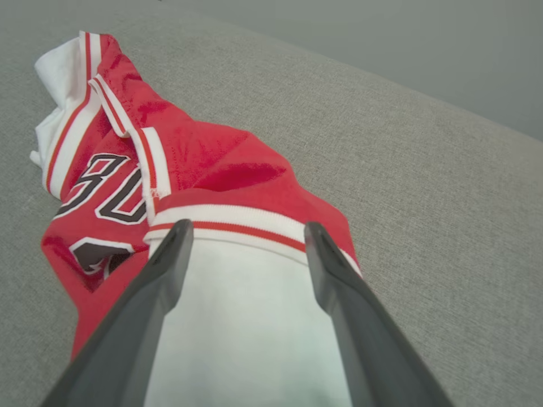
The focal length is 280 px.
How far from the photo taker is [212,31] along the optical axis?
0.333 meters

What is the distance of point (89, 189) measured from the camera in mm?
151

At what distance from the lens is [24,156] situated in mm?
206

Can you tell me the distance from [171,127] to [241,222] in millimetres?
88

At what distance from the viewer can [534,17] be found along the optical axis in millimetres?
387

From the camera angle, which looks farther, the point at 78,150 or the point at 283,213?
the point at 78,150

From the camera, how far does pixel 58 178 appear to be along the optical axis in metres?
0.177

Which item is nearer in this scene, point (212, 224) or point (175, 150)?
point (212, 224)

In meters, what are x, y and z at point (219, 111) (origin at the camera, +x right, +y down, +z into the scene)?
(-0.049, -0.086, 0.253)

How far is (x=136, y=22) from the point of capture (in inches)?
12.79

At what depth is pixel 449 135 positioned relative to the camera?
284 millimetres

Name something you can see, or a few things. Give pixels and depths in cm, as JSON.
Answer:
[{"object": "garment", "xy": [216, 164], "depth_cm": 14.7}]

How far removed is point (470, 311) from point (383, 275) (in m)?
0.059

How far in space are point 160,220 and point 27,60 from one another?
300mm

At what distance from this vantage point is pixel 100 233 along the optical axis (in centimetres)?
13.2

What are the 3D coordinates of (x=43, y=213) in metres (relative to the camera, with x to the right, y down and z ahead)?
(-0.169, 0.007, 0.185)

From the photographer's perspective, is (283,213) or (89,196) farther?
(89,196)

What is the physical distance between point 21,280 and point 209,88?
223 mm
